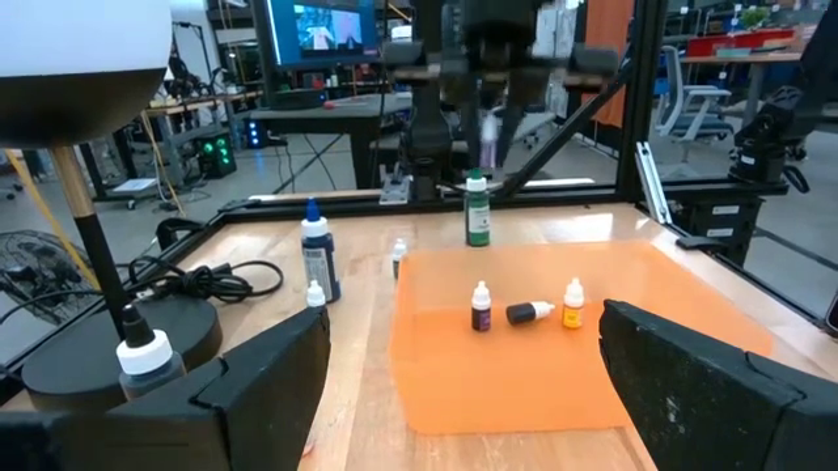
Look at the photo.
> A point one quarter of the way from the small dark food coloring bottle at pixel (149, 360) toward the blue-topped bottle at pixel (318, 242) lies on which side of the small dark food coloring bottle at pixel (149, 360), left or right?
right
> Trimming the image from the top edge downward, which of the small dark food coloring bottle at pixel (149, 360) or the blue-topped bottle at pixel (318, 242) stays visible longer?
the small dark food coloring bottle
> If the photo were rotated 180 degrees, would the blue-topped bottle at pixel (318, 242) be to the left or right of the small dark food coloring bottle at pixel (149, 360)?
left
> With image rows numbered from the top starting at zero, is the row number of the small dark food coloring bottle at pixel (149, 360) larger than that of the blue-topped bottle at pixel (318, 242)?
yes
